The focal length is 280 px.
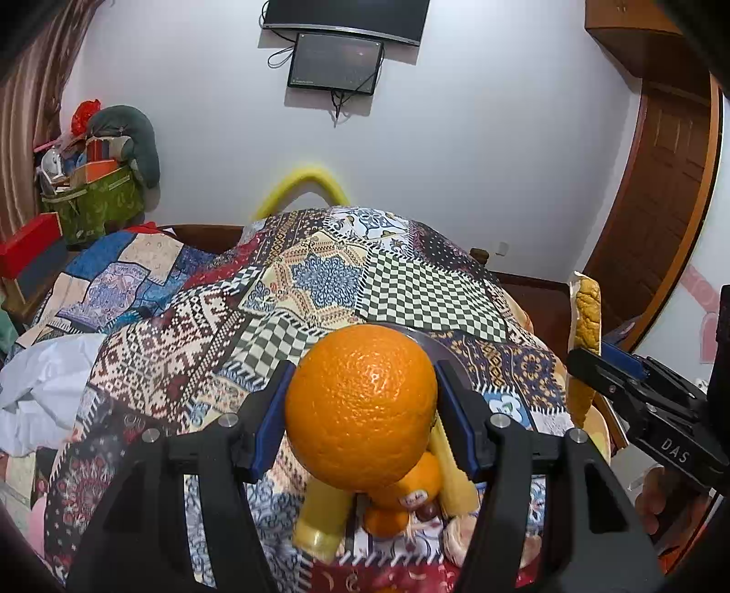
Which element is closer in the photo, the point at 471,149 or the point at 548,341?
the point at 471,149

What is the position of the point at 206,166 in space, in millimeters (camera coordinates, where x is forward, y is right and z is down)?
(1178, -825, -665)

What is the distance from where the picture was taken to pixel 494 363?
358 millimetres

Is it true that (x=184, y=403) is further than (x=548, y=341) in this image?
No

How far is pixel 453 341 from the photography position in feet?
1.33

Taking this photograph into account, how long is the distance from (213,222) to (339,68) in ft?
3.42

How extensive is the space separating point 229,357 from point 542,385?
0.44 m

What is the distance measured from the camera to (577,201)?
4.918 ft

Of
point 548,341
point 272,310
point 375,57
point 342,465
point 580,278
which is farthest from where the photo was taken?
point 548,341

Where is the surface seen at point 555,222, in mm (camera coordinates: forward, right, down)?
(1598, 1337, -506)

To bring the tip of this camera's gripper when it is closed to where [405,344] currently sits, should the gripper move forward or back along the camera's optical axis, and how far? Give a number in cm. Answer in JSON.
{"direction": "back", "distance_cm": 3.4}

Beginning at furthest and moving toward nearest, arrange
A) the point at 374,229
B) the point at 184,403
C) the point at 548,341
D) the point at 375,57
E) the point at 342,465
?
the point at 548,341 → the point at 375,57 → the point at 374,229 → the point at 184,403 → the point at 342,465

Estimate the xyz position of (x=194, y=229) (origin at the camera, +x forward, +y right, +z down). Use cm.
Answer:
(78.1, -56.2, -21.4)

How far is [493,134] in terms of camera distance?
1.24 metres

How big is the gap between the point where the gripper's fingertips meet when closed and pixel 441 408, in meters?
0.05

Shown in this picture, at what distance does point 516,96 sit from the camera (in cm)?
108.6

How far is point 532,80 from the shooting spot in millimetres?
1013

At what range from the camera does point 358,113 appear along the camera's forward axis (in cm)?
114.6

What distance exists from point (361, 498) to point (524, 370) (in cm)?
30.9

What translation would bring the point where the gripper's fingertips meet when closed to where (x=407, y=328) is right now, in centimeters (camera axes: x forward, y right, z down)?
(26.4, 6.0, 1.4)

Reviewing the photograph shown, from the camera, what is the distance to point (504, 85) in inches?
41.38

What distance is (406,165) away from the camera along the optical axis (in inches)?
52.47

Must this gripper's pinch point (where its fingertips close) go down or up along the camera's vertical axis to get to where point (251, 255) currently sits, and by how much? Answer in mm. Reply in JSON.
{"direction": "up", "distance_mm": 116}

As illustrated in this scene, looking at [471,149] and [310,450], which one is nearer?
[310,450]

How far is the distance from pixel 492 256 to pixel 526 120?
36.57 inches

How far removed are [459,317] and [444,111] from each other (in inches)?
47.88

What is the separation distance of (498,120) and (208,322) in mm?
1601
